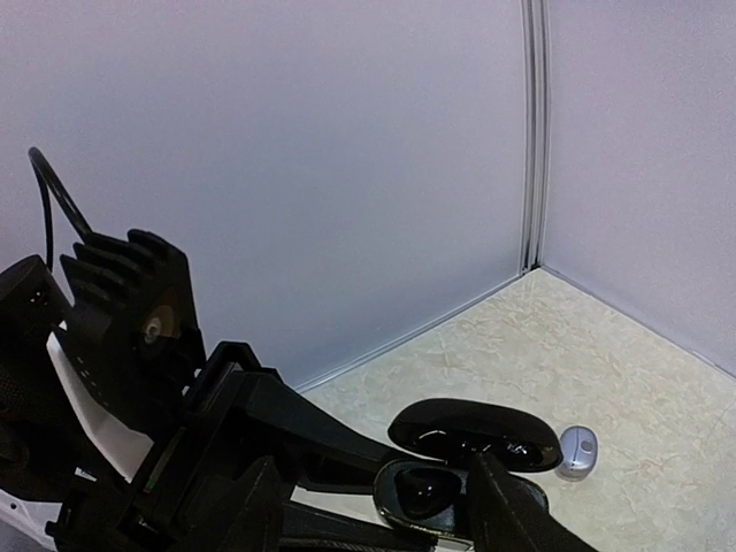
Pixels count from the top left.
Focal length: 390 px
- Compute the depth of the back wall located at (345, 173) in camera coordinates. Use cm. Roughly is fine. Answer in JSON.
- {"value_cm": 47}
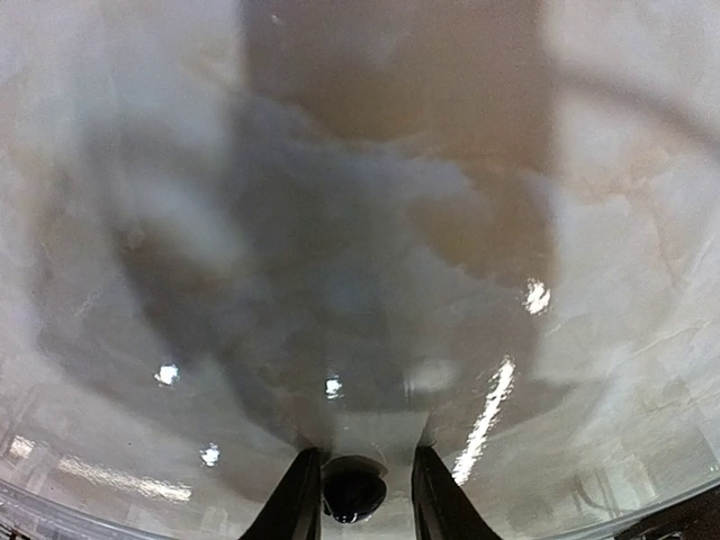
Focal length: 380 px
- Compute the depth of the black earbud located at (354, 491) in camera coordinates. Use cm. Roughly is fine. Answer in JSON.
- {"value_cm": 9}
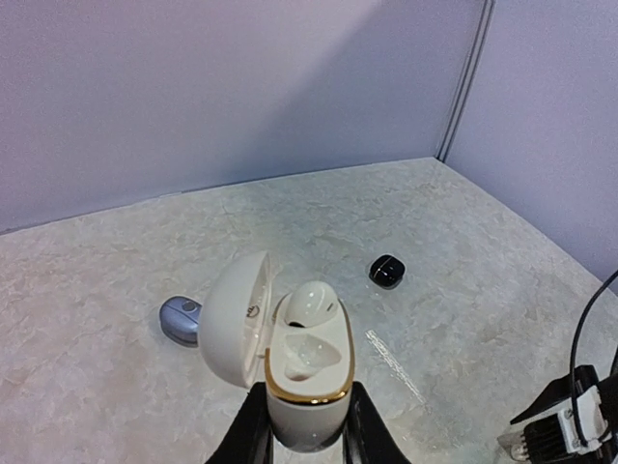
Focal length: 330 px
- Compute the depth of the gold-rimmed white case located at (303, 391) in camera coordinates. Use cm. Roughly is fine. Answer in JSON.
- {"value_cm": 7}
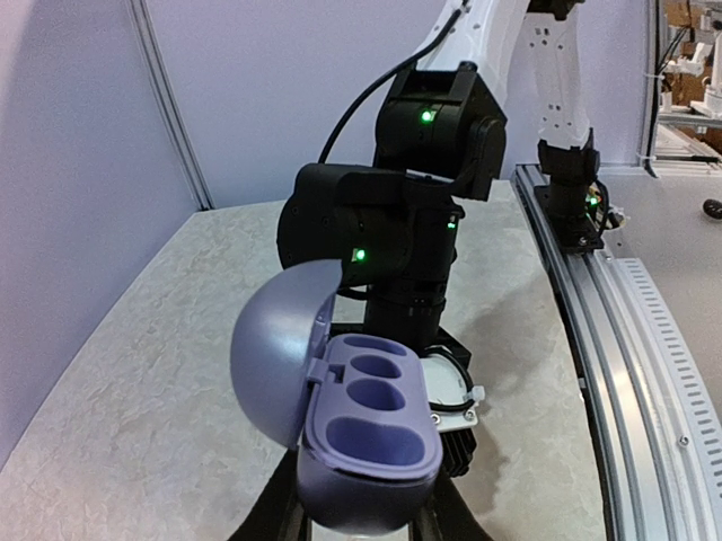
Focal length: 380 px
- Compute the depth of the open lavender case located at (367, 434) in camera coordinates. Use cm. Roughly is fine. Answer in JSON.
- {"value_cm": 7}
